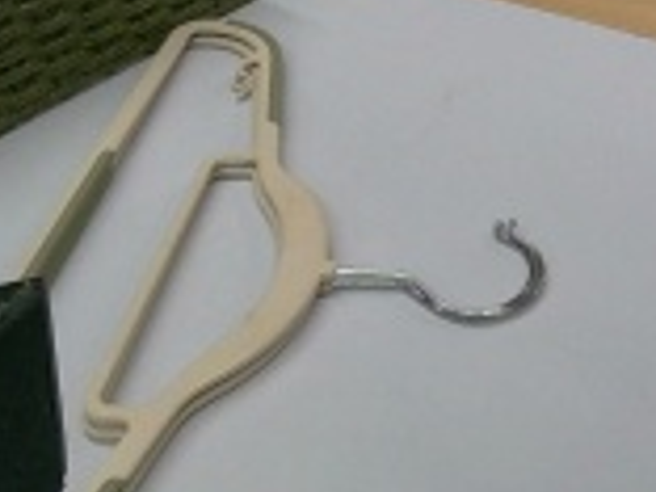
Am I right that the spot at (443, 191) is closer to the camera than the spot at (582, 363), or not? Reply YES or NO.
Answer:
NO
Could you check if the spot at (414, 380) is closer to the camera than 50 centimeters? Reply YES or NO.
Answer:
YES
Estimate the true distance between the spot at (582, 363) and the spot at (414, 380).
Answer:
Straight line: 5.7 centimeters.
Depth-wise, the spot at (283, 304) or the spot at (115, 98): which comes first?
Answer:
It's the spot at (283, 304).
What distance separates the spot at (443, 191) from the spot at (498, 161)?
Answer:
The distance is about 3.0 centimeters.
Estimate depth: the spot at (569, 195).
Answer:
The spot at (569, 195) sits about 37.2 centimeters away.
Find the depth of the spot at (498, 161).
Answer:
Roughly 39.6 centimeters from the viewpoint.
